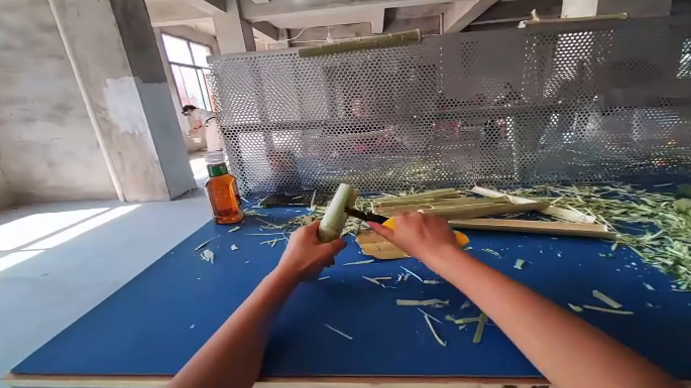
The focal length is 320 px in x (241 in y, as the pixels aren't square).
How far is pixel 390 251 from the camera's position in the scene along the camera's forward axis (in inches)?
21.56

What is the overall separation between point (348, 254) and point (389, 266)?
0.241 feet

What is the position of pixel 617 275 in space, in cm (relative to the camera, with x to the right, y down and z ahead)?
(37.4, 14.4, 46.4)

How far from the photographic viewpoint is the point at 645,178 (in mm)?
881

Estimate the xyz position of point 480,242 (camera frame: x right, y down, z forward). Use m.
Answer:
(0.235, 0.108, 0.576)

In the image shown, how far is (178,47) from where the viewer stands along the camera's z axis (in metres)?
6.979

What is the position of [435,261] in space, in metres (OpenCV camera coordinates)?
(0.110, 0.105, 0.411)

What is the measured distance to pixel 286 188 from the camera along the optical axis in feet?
3.090

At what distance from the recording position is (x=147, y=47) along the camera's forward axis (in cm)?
292.3

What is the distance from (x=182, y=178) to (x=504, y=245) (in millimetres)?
4244

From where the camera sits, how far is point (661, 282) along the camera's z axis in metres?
0.443

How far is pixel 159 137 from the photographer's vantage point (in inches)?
139.39

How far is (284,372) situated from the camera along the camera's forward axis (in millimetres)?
352

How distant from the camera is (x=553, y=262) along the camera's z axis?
0.504 meters
